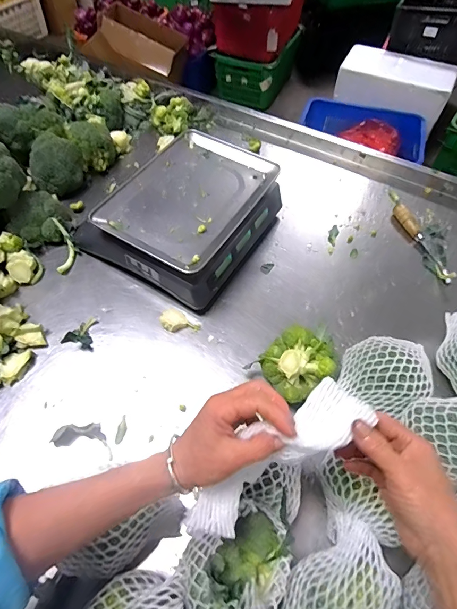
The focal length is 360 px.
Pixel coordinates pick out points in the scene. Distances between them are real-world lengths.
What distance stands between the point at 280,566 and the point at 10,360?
0.516m

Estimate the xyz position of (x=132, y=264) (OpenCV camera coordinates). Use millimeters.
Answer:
(-178, -73, 673)

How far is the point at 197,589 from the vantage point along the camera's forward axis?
1.249 feet

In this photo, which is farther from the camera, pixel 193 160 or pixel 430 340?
pixel 193 160

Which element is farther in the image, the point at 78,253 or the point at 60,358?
the point at 78,253

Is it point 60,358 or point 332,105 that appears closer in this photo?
point 60,358

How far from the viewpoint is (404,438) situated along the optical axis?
13.22 inches

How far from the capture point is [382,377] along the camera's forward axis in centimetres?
51.5

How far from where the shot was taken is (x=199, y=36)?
2109mm

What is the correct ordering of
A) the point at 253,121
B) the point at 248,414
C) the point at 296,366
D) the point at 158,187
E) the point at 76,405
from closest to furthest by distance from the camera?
1. the point at 248,414
2. the point at 296,366
3. the point at 76,405
4. the point at 158,187
5. the point at 253,121

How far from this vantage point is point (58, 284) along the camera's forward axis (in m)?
0.734

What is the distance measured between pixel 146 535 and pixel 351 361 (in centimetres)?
36.8

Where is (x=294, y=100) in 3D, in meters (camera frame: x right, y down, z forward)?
(0.414, -1.288, 2.295)

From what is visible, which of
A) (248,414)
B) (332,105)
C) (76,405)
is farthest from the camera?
(332,105)

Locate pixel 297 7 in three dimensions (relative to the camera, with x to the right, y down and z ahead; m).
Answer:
(0.351, -1.503, 1.843)

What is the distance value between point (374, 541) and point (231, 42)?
2433 mm

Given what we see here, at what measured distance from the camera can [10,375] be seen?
609 mm

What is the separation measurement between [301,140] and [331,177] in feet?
0.496

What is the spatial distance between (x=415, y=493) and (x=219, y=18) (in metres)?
2.443

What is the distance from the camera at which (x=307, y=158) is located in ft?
3.063

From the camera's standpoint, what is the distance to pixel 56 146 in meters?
0.798

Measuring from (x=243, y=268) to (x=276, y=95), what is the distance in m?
2.175

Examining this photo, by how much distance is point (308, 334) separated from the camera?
55.7 centimetres
